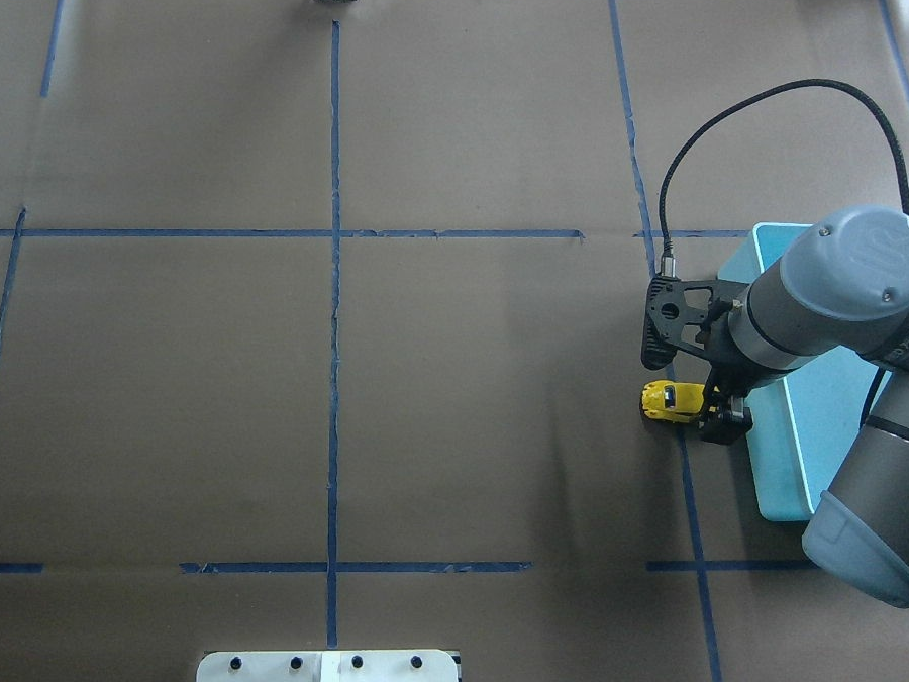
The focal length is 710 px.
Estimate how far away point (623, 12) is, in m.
1.03
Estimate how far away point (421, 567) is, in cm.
75.9
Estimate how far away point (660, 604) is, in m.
0.74
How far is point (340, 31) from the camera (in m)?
1.02
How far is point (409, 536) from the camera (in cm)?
76.7
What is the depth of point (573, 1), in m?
1.03
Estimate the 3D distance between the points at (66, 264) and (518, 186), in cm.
58.7
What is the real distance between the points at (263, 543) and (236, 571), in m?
0.04
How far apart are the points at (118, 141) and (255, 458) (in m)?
0.46
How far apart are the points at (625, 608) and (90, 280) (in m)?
0.72
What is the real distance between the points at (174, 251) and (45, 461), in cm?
29.0
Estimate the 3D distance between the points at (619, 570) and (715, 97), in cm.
65.3
